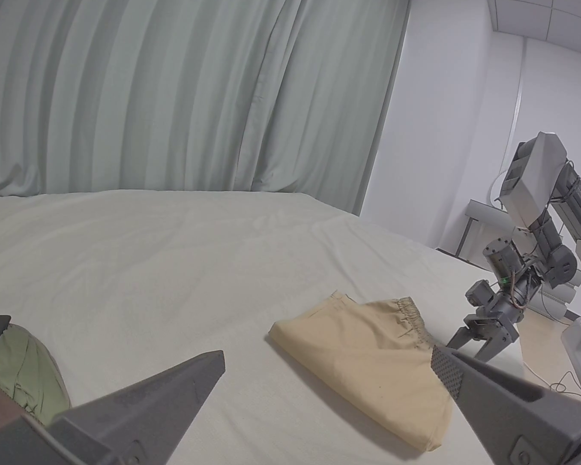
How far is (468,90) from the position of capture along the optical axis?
141.8cm

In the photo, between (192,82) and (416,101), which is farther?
(416,101)

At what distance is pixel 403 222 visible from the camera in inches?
77.92

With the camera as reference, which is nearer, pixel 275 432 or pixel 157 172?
pixel 275 432

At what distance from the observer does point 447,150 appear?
1.660 meters

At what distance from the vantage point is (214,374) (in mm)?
82

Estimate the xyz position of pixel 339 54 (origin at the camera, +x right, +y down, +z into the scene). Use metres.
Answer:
(0.308, -1.290, 1.324)

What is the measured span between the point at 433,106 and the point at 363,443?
2.368 m

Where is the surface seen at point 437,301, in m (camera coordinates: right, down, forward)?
(0.382, 0.183, 0.489)

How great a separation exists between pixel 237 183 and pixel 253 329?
1.130 m

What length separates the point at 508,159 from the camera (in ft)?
5.184

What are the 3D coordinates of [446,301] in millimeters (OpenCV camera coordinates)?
(425, 188, 501)

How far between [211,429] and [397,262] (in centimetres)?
70.5

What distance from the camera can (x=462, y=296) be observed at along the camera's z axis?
0.543 m

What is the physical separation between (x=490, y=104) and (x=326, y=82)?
1.868 m

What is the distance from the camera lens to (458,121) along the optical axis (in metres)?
1.546

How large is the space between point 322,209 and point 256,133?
1.938 feet

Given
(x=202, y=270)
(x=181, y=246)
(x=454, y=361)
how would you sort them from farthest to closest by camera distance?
(x=181, y=246)
(x=202, y=270)
(x=454, y=361)

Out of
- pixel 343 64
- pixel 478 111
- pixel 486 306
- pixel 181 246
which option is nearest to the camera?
pixel 486 306

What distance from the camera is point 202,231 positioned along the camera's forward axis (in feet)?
2.134

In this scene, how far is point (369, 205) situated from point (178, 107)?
1.829m

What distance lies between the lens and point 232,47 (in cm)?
95.7

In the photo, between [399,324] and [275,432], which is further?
[399,324]
